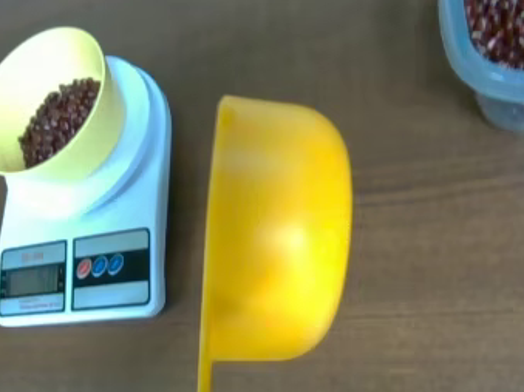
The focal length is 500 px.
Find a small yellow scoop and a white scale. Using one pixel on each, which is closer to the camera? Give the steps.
Small yellow scoop: pixel (280, 176), depth ≈ 9.8 cm
White scale: pixel (81, 249), depth ≈ 38.1 cm
Compare the depths: 9.8 < 38.1
Closer: small yellow scoop
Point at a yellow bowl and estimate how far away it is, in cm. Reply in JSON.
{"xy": [56, 59], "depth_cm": 39.1}
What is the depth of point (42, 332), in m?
0.399
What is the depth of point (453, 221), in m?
0.298
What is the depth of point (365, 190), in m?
0.327
